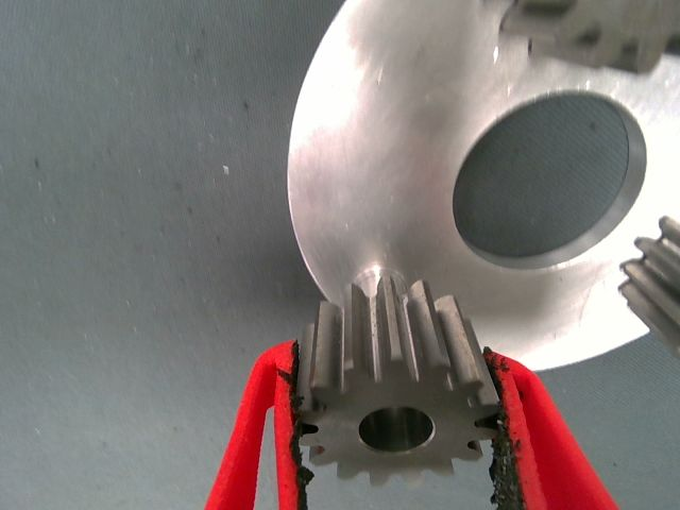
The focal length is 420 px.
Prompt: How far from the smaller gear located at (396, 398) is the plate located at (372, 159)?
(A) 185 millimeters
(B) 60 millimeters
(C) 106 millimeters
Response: B

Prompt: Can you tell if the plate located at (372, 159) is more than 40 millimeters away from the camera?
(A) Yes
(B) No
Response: A

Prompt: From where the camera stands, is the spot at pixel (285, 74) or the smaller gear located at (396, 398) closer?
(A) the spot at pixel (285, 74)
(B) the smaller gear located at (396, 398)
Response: B

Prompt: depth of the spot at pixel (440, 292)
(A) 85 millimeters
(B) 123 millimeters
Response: B

